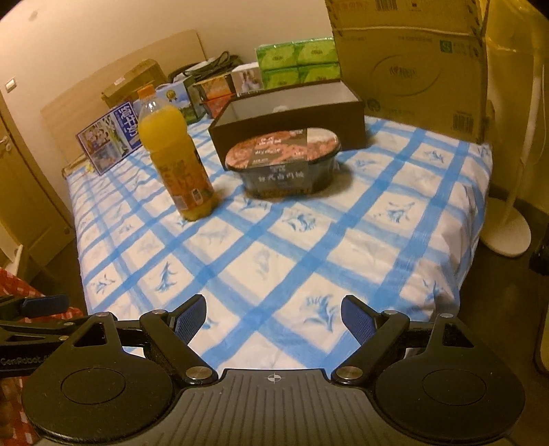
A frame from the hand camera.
Sliding the large cardboard box located at (418, 70) straight sideways out of the frame, which way is the longer trip, right or left?
left
To approach the blue-checked cloth located at (391, 236), should a gripper at the image's centre head left or right in the picture?
right
